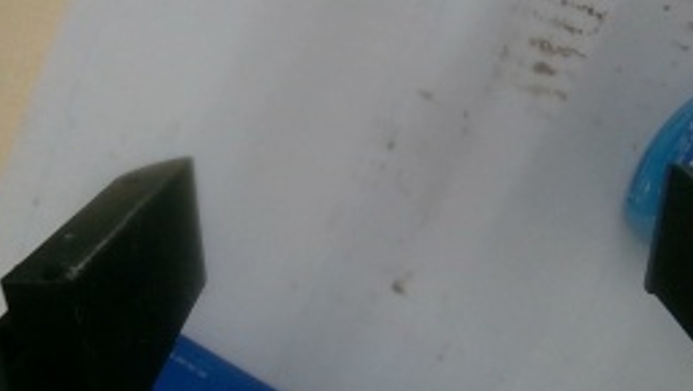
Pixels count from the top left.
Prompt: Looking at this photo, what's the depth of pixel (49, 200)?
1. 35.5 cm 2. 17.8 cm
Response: 1

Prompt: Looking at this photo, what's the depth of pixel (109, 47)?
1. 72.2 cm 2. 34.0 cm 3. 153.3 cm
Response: 2

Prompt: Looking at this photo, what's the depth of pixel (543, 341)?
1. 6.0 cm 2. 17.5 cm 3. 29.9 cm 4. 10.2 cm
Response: 3

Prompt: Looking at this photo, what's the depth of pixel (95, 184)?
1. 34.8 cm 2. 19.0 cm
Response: 1

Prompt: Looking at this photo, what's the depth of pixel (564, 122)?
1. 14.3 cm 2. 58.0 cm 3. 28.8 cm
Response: 3

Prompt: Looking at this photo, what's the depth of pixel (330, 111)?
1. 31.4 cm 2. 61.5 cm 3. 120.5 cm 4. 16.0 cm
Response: 1

